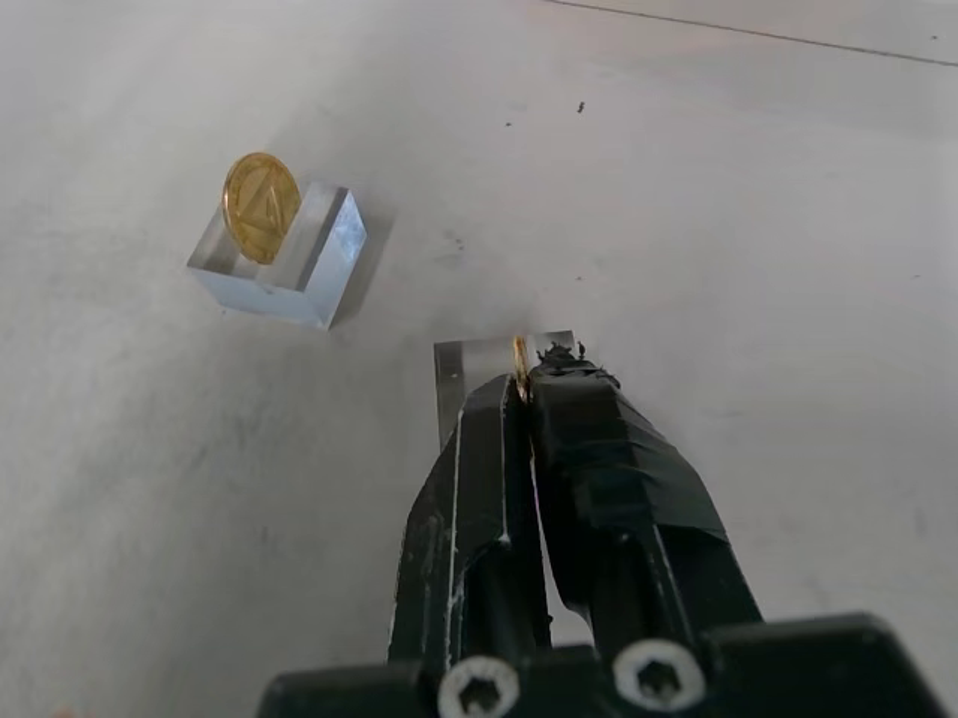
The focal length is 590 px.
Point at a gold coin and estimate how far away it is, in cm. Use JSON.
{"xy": [261, 193], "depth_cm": 13.4}
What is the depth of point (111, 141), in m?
0.163
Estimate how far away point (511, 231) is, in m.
0.155
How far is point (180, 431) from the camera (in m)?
0.130
